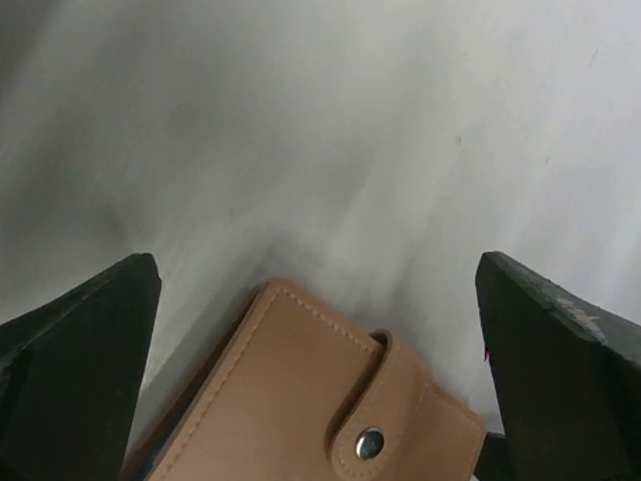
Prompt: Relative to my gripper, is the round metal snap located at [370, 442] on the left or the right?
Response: Right.

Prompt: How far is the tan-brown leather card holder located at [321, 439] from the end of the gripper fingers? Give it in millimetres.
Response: 58 mm.

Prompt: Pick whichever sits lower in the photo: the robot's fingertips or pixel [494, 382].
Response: Pixel [494, 382].

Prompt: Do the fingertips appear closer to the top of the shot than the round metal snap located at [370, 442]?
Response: Yes.

